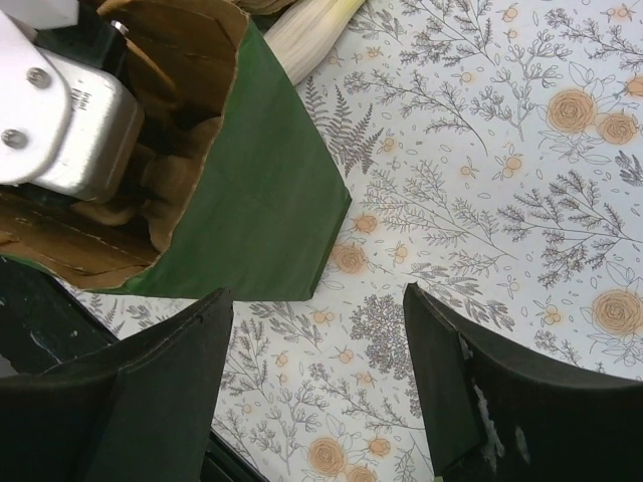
> From the camera's point of view, which is nearer: the point at (501,49) or the point at (105,467)?
(A) the point at (105,467)
(B) the point at (501,49)
A
> Who's closer to the camera, the point at (68,368) or the point at (298,15)?
(A) the point at (298,15)
(B) the point at (68,368)
B
> depth of the point at (406,428)
(A) 70 cm
(B) 38 cm
(C) 21 cm
B
> How far is the point at (479,67) from the point at (406,428)?
(A) 20 cm
(B) 35 cm
B
> Kindly provide the distance between the point at (68,368) and the point at (501,49).
(A) 21 cm
(B) 11 cm
(C) 42 cm
C
> How far does the point at (479,67) lie from the point of view of this shot?
(A) 57 cm
(B) 16 cm
(C) 24 cm
(D) 37 cm
D
> Let me check the distance from the point at (105,467) to the point at (268,426).
(A) 38 cm
(B) 83 cm
A
